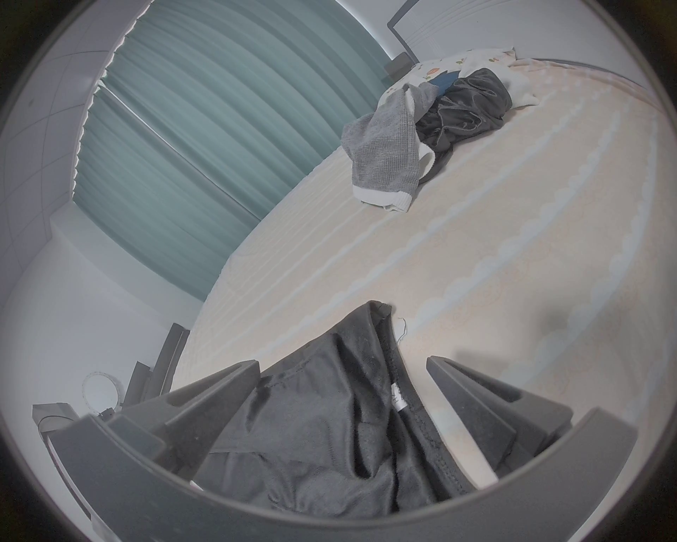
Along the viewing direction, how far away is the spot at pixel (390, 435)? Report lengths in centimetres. 9.9 cm
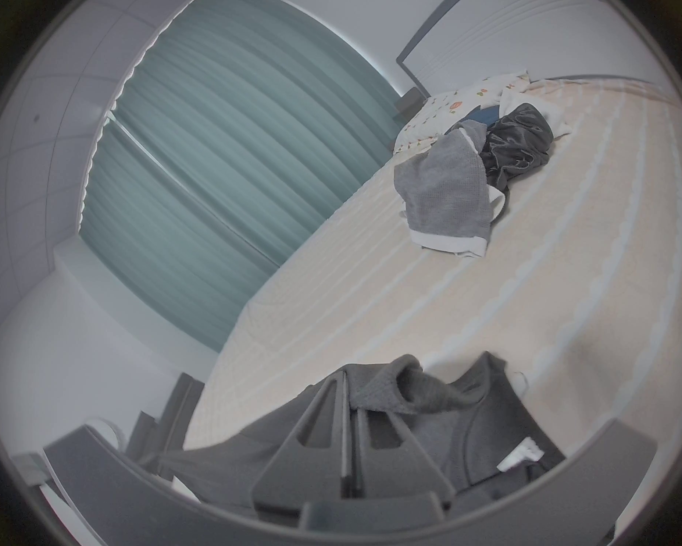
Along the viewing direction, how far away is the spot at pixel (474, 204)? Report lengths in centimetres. 21.9 cm
